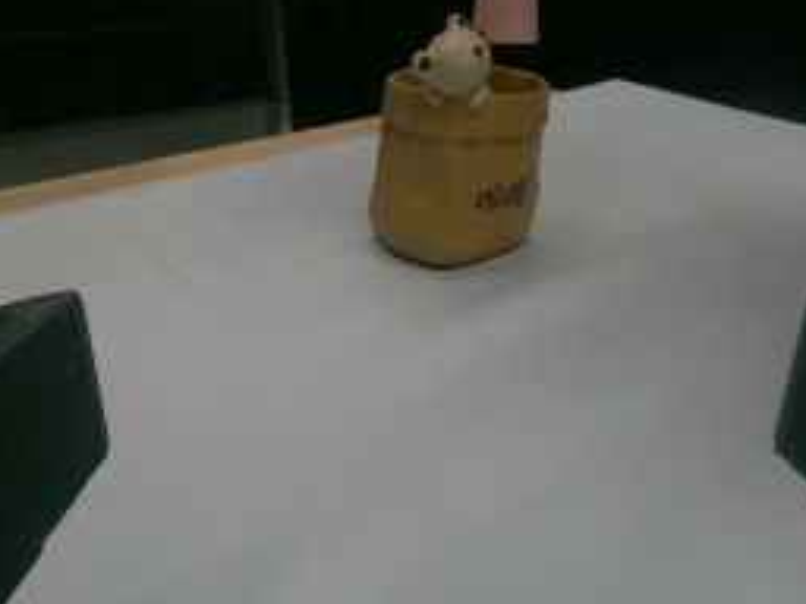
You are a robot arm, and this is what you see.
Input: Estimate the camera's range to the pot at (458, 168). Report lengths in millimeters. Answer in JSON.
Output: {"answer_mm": 303}
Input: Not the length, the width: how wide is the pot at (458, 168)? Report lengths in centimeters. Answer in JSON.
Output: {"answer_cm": 7}
